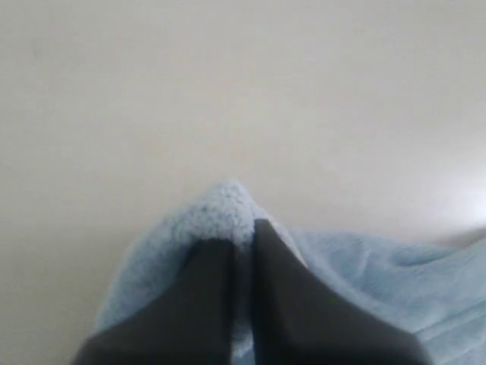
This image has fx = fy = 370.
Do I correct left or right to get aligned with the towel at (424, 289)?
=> Right
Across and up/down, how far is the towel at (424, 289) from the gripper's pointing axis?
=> Right 120mm, down 94mm
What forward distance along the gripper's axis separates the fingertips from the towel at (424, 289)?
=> Approx. 106mm
